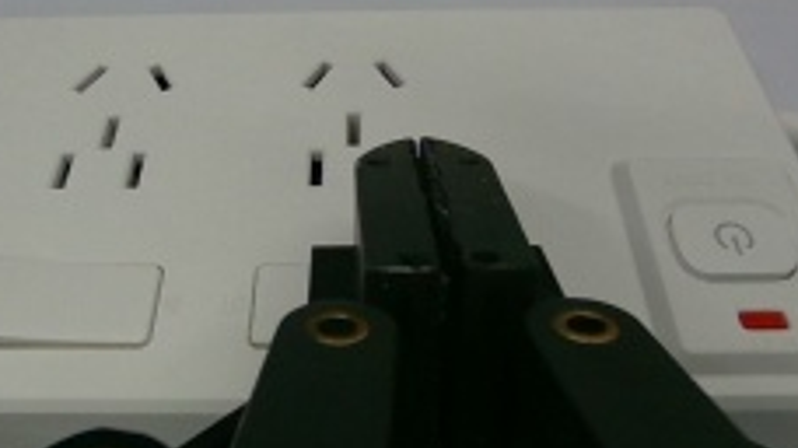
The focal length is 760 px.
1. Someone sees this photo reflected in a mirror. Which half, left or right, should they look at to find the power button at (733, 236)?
left
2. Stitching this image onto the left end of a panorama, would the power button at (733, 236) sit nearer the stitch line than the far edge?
yes
